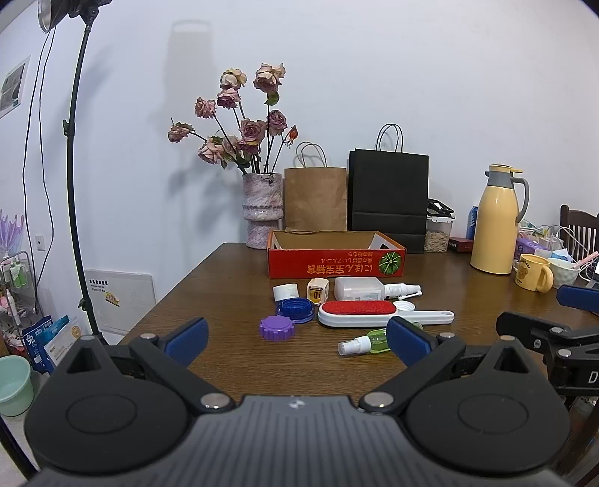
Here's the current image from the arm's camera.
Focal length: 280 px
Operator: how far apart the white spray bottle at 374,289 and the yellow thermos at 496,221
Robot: 459 millimeters.
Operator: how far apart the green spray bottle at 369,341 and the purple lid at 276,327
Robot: 135 millimeters.
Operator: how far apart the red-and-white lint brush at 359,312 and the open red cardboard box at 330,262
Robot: 222 millimeters.
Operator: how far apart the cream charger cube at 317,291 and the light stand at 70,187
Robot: 781 millimeters.
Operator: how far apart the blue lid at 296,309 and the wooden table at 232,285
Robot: 208 millimeters.
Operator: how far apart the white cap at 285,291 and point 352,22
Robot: 992 millimeters.
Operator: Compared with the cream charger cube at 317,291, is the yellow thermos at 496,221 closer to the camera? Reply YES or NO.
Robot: NO.
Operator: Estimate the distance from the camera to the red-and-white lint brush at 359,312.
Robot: 418 millimeters.
